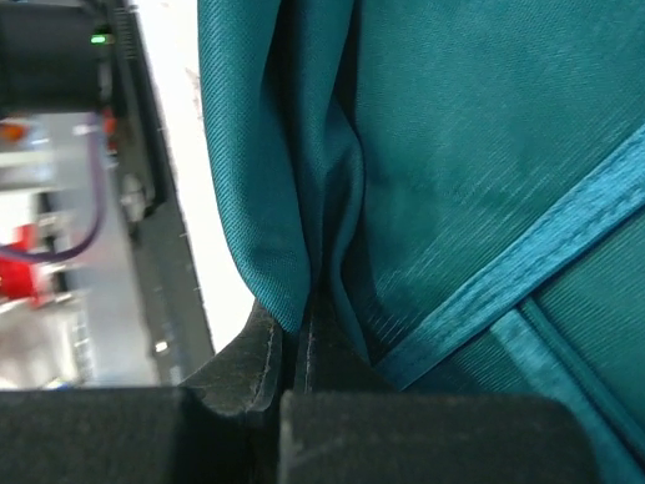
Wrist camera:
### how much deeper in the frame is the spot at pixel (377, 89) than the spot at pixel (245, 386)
by 3.8cm

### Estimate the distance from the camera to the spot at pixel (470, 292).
It's roughly 10.2cm from the lens.

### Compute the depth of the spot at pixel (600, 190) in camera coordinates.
Around 7.8cm.

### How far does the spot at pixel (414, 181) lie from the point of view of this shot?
It's 11.1cm away.

